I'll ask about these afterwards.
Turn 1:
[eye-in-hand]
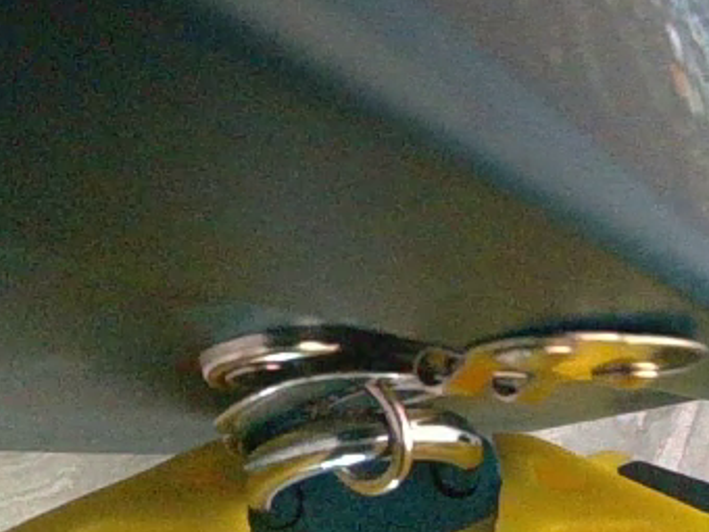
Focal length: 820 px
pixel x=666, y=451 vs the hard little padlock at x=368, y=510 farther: pixel x=666, y=451
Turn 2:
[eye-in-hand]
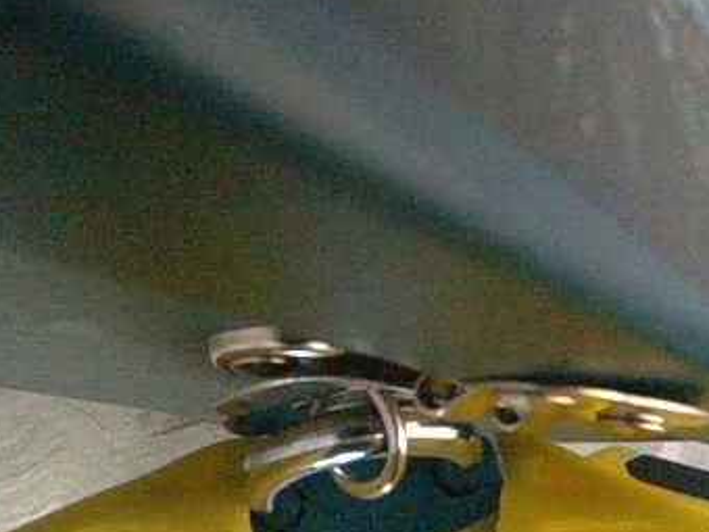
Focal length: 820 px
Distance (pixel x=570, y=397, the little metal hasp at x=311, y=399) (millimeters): 24
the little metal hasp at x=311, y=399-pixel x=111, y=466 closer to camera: little metal hasp at x=311, y=399
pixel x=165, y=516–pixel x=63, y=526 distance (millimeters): 9
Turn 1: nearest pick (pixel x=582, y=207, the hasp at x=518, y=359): pixel x=582, y=207
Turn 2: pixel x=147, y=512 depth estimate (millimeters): 75
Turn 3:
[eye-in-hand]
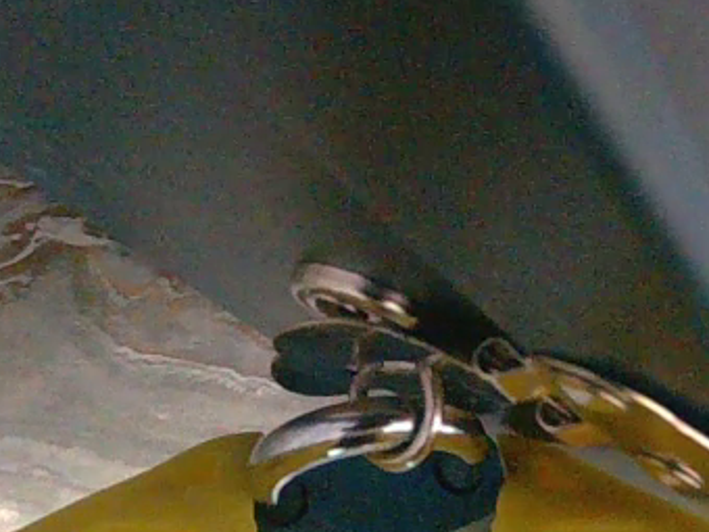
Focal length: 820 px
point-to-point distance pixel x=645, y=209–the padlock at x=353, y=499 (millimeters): 51
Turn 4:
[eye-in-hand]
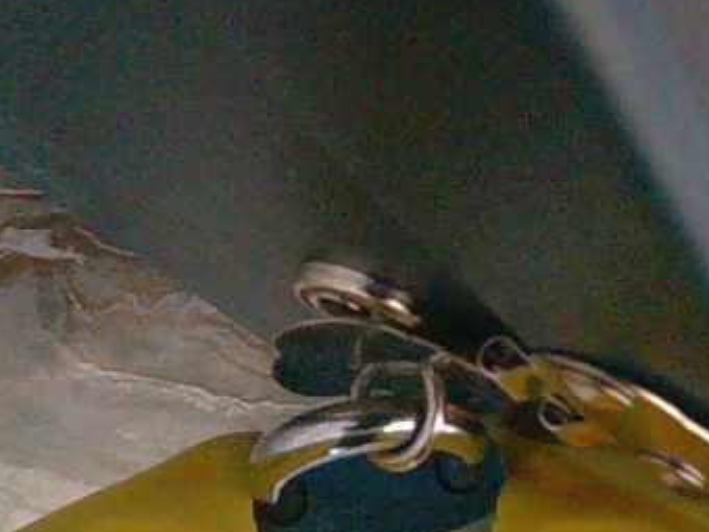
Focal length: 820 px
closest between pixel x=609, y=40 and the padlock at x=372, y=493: pixel x=609, y=40
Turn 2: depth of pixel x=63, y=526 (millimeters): 73
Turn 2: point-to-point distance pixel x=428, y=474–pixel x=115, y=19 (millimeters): 62
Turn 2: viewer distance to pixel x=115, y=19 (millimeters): 32
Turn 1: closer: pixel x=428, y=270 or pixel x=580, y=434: pixel x=428, y=270
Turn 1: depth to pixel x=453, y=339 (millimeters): 76
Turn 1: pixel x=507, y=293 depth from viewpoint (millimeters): 65
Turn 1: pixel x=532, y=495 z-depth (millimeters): 78
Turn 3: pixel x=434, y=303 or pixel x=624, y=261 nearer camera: pixel x=624, y=261
